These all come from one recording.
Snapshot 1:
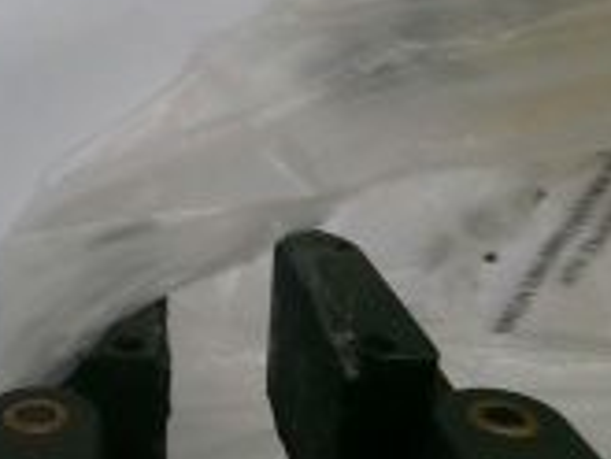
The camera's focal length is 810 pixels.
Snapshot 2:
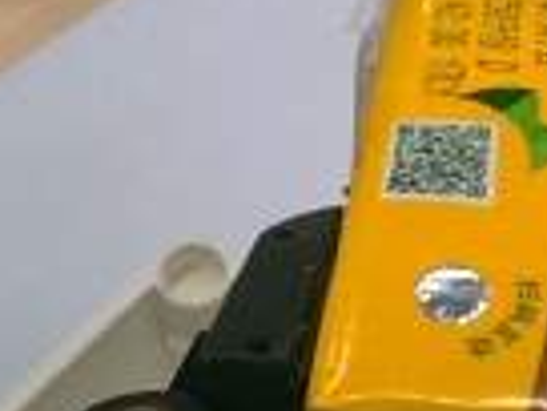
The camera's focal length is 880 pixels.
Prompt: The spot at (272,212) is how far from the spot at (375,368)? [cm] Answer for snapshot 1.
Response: around 6.2 cm

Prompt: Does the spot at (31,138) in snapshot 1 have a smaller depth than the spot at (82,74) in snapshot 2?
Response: yes

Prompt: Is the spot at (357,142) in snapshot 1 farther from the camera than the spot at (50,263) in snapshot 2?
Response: no

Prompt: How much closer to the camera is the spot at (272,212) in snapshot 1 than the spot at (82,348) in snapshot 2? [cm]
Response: 7.5 cm

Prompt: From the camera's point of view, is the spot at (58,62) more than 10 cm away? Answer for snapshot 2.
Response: yes

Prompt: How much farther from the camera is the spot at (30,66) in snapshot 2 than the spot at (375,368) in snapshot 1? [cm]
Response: 27.6 cm

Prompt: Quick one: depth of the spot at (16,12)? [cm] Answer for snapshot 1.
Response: around 13.6 cm

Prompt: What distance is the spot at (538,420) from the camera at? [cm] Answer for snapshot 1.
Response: around 7.7 cm

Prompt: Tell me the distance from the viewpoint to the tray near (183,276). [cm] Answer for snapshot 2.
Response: around 22.2 cm

